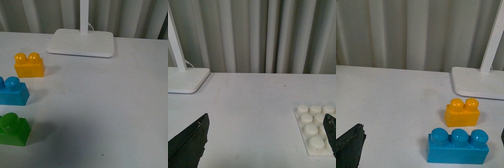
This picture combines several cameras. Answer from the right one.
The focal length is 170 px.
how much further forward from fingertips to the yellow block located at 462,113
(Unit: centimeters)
Roughly 20.0 cm.

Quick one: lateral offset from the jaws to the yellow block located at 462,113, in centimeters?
Estimate: 8.4 cm right.

